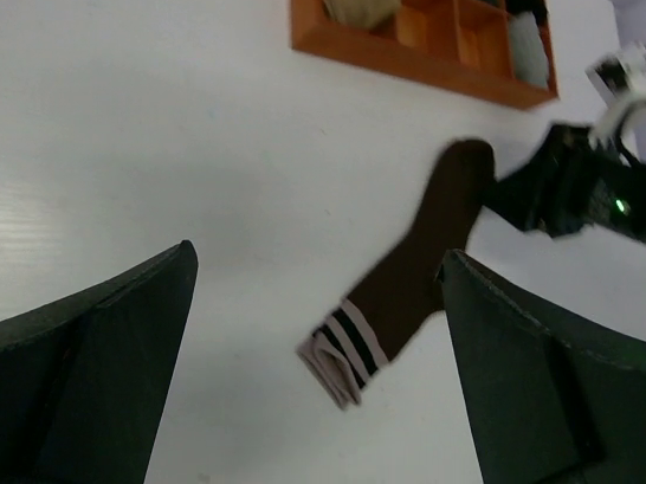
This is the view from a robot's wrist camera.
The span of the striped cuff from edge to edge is 6.6 centimetres.
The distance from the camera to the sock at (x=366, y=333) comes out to 41.2 centimetres.
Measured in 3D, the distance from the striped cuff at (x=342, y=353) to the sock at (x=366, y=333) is 2.9 centimetres.
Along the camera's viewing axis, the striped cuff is 39.7 centimetres out.
